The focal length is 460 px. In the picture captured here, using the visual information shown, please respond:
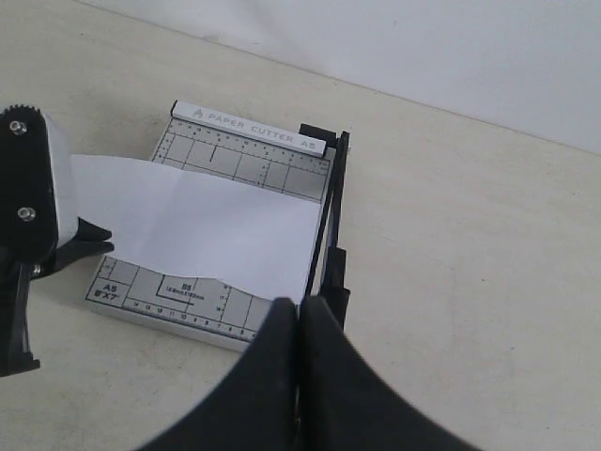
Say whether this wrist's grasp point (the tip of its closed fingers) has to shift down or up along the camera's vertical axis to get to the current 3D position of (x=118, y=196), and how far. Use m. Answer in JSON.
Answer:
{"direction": "up", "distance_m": 0.037}

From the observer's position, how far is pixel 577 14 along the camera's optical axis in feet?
1.495

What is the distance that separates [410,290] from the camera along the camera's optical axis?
473mm

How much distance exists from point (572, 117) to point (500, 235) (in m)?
0.178

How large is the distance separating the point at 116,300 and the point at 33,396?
0.098 meters

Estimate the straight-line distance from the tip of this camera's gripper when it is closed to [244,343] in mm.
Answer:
286

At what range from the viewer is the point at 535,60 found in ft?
1.674

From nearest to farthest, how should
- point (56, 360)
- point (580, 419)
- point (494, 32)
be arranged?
point (56, 360), point (580, 419), point (494, 32)

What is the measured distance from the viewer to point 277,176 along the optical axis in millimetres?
471

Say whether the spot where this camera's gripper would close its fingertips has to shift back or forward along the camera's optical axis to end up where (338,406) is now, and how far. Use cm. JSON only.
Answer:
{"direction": "back", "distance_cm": 5.0}

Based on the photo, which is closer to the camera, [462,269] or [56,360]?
[56,360]

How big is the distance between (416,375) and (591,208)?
0.314m

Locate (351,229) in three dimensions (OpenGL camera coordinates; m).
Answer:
(0.060, -0.032, -0.497)

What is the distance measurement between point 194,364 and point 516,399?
29.9 centimetres

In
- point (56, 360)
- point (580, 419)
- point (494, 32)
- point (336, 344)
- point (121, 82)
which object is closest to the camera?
point (336, 344)

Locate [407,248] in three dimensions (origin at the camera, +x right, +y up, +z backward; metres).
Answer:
(0.119, -0.052, -0.496)

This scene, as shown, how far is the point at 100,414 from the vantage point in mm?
378

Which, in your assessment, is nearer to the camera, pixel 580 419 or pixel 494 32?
pixel 580 419

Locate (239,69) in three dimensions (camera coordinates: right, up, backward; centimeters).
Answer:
(-7.1, 16.4, -58.6)

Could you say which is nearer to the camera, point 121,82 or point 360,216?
point 360,216

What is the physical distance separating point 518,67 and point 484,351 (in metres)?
0.310

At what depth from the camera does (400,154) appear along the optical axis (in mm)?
558

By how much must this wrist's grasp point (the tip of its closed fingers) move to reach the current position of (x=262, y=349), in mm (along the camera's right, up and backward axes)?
(-7, 5, 31)

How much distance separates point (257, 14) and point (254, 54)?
60 mm

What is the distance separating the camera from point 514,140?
0.597 metres

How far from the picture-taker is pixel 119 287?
394mm

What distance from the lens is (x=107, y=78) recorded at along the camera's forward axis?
0.546m
